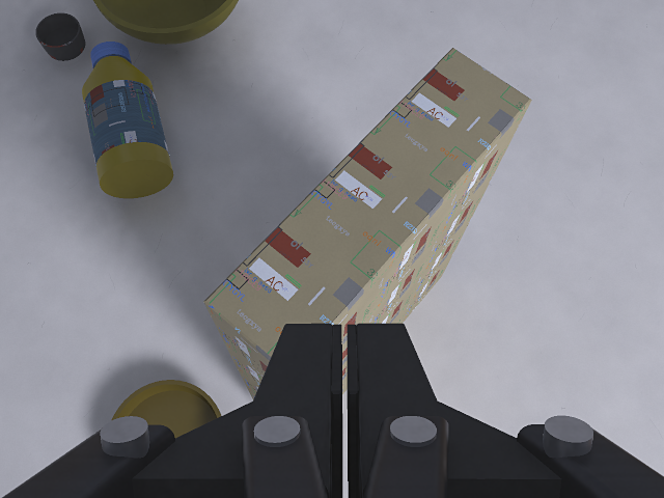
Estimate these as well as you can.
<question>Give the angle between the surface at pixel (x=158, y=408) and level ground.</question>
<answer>0°</answer>
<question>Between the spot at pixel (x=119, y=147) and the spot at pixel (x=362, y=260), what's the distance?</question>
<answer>0.28 meters</answer>
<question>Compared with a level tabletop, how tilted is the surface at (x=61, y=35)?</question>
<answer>0°</answer>
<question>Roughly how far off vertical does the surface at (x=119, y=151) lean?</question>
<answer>81°</answer>
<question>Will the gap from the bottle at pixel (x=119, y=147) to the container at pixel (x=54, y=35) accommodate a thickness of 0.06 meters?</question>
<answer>No</answer>
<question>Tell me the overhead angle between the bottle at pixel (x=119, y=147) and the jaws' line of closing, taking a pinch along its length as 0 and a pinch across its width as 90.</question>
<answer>73°</answer>
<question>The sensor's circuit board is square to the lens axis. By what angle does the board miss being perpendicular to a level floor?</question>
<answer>67°</answer>
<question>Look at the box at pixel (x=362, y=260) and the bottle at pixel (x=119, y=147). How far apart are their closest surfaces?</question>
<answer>0.16 meters</answer>
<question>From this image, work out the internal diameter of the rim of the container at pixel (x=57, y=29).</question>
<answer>0.03 meters</answer>
